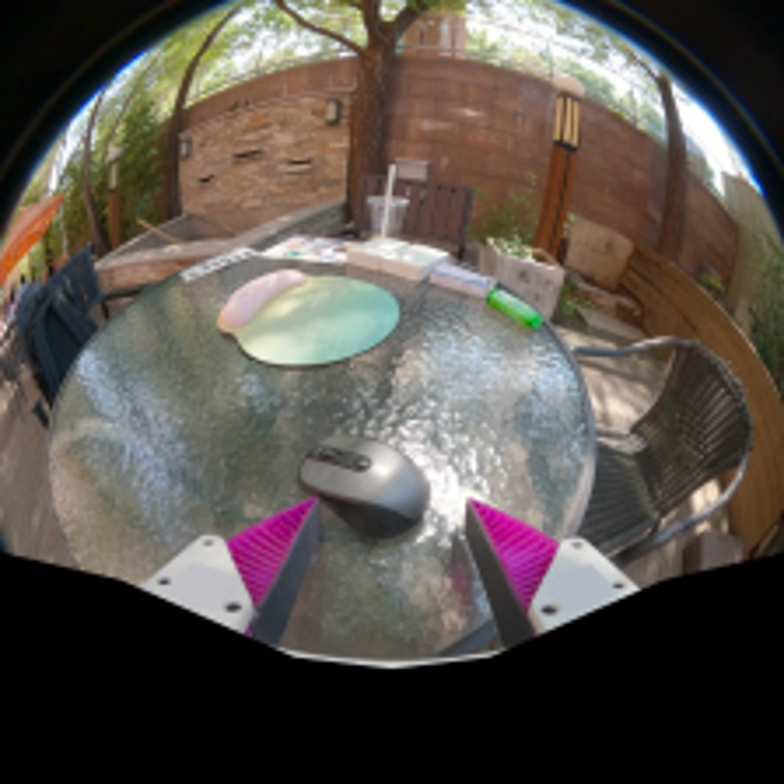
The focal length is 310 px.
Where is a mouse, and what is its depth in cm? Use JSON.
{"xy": [383, 495], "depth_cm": 19.2}
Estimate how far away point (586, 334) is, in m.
2.013
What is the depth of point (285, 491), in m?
0.207
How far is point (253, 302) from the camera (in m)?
0.377
